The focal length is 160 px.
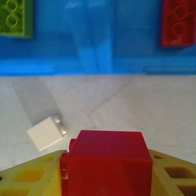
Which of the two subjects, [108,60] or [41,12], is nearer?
[108,60]

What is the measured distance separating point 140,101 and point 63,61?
10.5cm

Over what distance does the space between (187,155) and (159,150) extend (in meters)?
0.035

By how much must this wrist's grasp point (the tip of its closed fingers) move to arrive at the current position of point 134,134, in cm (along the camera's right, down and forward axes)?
(1.8, -1.4, 0.1)

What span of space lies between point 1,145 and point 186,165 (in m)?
0.243

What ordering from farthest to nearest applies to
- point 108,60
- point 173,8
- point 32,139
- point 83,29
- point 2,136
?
1. point 2,136
2. point 32,139
3. point 173,8
4. point 108,60
5. point 83,29

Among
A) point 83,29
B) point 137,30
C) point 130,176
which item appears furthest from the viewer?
point 137,30

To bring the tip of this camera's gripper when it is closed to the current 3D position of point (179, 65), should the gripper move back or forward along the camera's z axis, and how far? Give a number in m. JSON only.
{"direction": "forward", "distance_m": 0.044}

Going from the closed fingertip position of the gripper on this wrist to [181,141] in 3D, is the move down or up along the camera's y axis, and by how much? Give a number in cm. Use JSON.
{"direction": "down", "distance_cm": 1.9}

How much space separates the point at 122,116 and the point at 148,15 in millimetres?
122

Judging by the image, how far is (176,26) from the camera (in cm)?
16.0

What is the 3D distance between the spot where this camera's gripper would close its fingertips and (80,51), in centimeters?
7.7

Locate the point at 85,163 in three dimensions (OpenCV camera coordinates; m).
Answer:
(-0.006, 0.030, 0.072)

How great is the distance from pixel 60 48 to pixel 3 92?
101mm

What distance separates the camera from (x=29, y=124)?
221 millimetres

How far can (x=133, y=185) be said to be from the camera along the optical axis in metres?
0.071

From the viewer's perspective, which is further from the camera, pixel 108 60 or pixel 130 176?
pixel 108 60

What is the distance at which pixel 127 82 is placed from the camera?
197 mm

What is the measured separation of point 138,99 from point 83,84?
7.1cm

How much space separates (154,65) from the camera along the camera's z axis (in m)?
0.138

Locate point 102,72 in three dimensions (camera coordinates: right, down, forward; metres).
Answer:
(0.004, -0.022, 0.141)

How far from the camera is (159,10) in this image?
0.178 meters

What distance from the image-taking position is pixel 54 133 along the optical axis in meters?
0.201

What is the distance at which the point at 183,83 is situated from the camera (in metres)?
0.188

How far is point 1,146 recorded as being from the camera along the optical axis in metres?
0.231

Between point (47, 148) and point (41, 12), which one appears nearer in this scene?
point (41, 12)

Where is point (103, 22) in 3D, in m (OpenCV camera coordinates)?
(0.004, -0.048, 0.102)
